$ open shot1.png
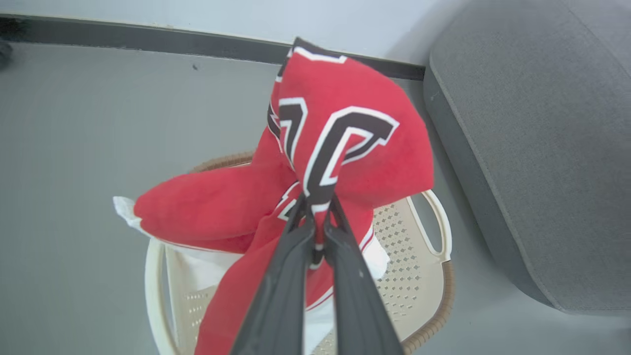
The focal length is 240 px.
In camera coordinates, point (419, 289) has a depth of 12.0 in.
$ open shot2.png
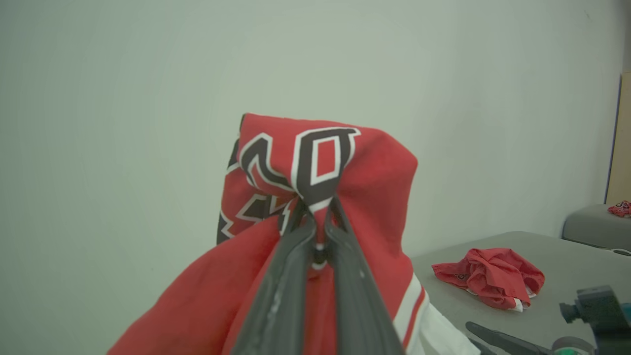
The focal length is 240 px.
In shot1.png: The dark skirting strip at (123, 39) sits 15.7 in from the camera.
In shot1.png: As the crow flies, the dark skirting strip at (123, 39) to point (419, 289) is 24.2 in.
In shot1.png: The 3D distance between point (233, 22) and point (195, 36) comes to 2.9 in.
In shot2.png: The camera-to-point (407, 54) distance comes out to 26.5 in.
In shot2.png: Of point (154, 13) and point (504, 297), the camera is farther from point (504, 297).
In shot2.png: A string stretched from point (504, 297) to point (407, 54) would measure 26.0 in.
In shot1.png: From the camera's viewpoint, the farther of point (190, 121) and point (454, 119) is point (454, 119).
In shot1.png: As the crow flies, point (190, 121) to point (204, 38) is 6.5 in.
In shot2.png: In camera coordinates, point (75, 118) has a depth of 15.4 in.
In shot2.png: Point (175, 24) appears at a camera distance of 17.1 in.
